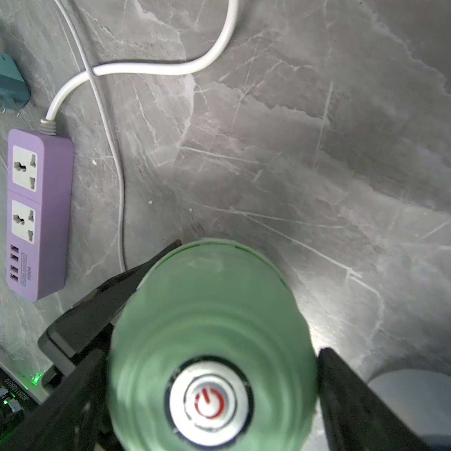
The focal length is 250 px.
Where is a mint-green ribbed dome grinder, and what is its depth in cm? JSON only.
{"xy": [211, 367], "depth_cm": 8.0}
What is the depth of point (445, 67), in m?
0.134
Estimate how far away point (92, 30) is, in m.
0.216
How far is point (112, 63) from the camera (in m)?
0.209
